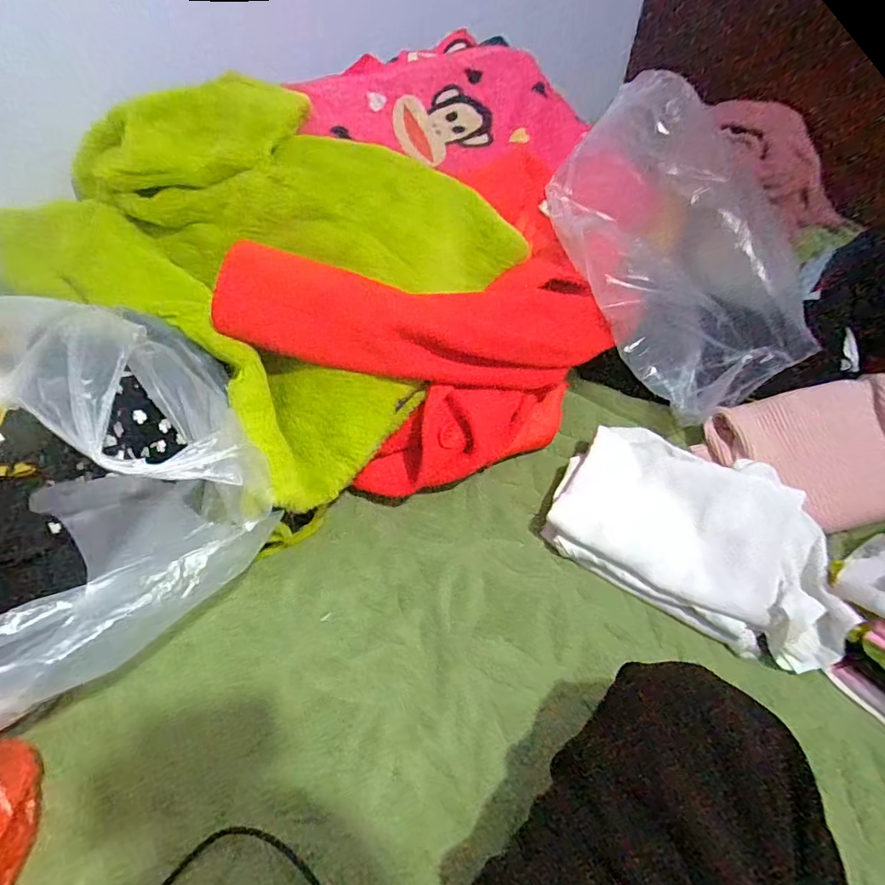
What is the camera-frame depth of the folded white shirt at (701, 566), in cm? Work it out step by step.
Opposite edges: (570, 459), (859, 623)
Physical size across the view ~ 38.2 cm
Apparent size = sqrt((859 - 570)**2 + (623 - 459)**2) = 332 px
Focal length ~ 520 px
Depth = focal length * physical size / apparent size = 520 * 38.2 / 332 = 59.8 cm
